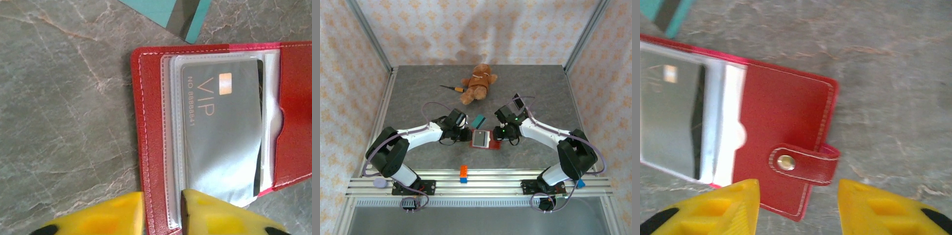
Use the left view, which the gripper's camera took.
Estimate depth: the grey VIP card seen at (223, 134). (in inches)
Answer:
Roughly 4.9 inches from the viewpoint.
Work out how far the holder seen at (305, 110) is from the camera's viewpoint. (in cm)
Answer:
I'd say 16.3 centimetres.
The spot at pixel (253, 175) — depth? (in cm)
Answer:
The depth is 14.3 centimetres.
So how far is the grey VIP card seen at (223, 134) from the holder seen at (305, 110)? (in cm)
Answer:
My estimate is 8.2 centimetres.
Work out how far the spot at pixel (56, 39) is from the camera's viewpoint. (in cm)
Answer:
9.4 centimetres.
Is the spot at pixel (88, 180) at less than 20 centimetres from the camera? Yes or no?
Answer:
yes
